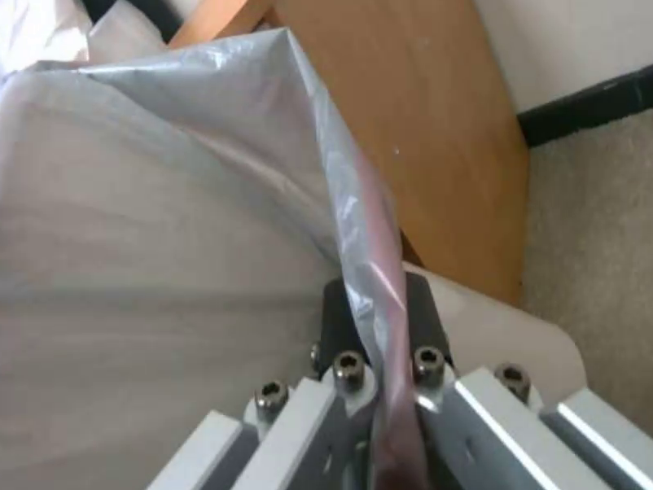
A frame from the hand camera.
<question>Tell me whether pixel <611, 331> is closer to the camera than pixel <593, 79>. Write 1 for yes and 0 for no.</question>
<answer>1</answer>
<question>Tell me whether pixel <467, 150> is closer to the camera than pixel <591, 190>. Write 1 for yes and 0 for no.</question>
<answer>1</answer>
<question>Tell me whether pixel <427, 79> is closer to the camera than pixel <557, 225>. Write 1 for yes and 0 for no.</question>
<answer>1</answer>
